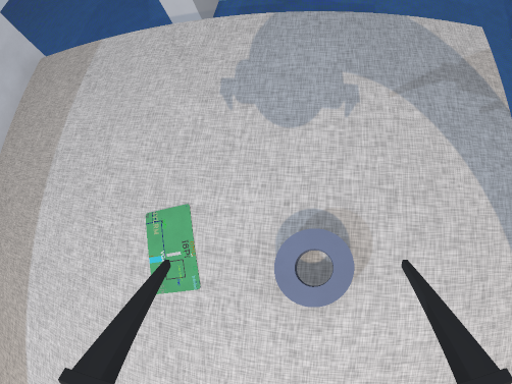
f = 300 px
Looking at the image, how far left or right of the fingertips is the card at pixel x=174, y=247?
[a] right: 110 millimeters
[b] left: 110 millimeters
b
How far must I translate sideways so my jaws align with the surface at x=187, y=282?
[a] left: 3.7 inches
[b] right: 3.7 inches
a
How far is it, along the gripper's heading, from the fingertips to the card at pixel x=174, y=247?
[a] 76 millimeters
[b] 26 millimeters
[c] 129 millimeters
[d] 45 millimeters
c
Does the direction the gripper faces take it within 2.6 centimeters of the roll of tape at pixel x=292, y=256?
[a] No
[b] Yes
a
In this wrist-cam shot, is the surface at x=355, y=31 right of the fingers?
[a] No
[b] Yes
b
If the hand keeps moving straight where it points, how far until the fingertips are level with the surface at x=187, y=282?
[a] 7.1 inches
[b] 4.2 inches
b
